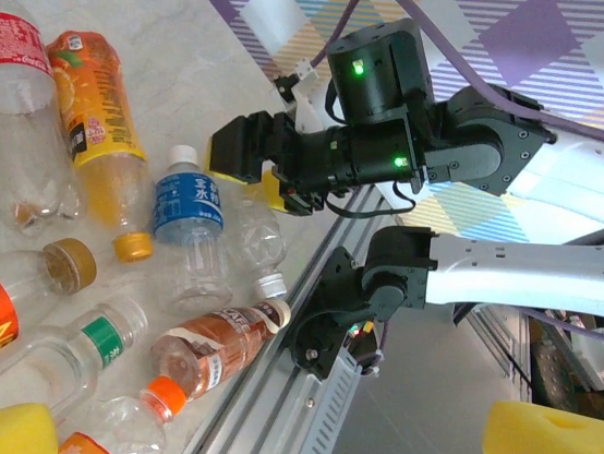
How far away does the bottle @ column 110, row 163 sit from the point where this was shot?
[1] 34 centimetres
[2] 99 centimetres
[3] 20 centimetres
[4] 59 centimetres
[1]
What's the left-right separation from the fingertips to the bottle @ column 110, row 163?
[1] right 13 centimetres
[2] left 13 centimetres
[2]
